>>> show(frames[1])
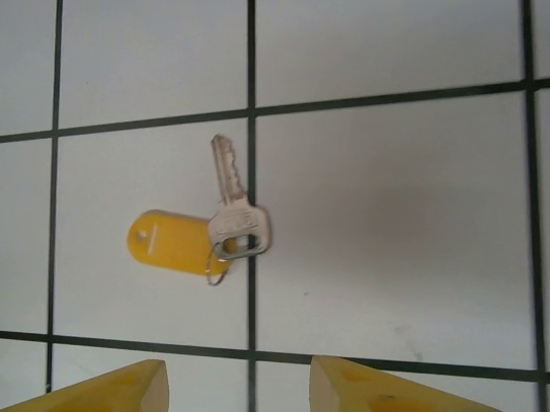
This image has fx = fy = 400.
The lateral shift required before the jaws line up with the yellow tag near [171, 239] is 3 cm left.
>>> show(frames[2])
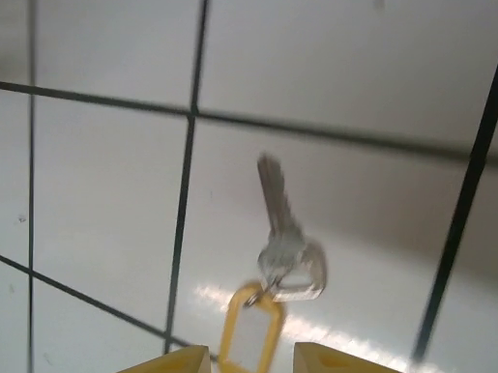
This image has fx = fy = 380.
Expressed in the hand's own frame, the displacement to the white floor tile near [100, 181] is 7 cm left, 1 cm up and 10 cm forward.
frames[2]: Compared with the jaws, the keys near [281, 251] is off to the right.
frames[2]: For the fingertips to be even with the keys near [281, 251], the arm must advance 5 cm.
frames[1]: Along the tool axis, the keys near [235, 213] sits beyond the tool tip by 9 cm.
